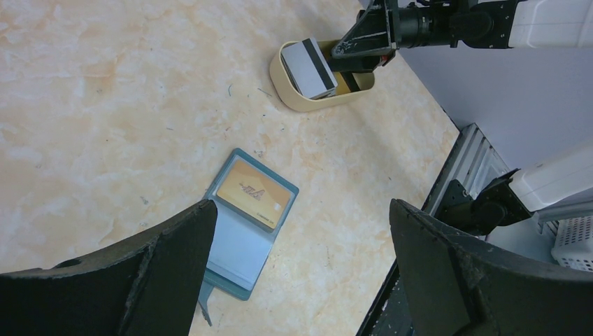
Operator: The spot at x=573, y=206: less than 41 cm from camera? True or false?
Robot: false
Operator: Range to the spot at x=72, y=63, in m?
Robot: Estimated at 0.330 m.
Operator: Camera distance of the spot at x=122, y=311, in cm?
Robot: Around 7.3 cm.
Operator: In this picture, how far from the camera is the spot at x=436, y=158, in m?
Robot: It's roughly 0.628 m from the lens.
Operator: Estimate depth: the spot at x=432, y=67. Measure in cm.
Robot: That's 73.3 cm.
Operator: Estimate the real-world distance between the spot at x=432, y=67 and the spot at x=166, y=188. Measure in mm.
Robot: About 671 mm apart.
